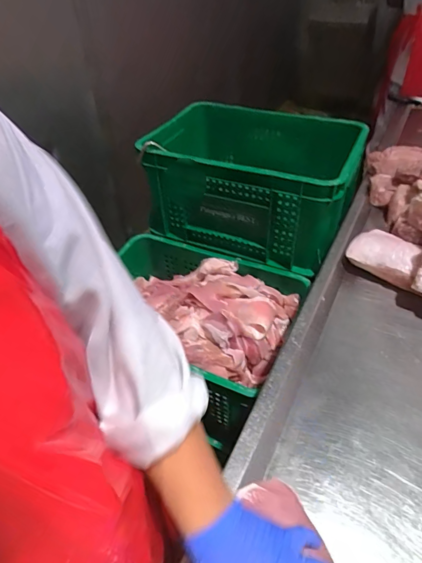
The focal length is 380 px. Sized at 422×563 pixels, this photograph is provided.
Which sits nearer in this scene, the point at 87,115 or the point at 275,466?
the point at 275,466

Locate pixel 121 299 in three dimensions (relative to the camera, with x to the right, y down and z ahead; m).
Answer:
(-0.079, 0.016, 0.333)

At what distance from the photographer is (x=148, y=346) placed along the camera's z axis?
1.120ft

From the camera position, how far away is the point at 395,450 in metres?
0.563

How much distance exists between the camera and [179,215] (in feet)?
3.419

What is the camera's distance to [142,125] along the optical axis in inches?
45.68

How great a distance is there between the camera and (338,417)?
1.969ft

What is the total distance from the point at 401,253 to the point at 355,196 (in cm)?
49.0

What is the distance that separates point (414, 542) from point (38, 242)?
1.829 ft

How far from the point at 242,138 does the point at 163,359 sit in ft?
3.230

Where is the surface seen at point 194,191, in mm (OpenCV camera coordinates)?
(-41, -225, 950)

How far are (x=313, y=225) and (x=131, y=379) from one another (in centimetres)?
67.4

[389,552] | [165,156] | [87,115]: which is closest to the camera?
[389,552]

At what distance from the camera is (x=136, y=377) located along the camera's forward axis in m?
0.341

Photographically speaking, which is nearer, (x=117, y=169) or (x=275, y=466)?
(x=275, y=466)

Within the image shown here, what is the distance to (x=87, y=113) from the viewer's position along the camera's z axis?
1.105 m

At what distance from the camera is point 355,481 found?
529 millimetres

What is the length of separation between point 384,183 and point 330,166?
0.171 meters

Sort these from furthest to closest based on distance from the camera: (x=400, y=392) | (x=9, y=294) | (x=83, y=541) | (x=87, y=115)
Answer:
(x=87, y=115), (x=400, y=392), (x=83, y=541), (x=9, y=294)

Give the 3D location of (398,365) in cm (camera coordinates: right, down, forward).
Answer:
(34.1, 15.2, 69.1)

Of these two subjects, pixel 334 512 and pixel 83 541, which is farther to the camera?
pixel 334 512

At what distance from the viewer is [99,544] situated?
0.249m

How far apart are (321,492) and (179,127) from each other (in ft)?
3.139
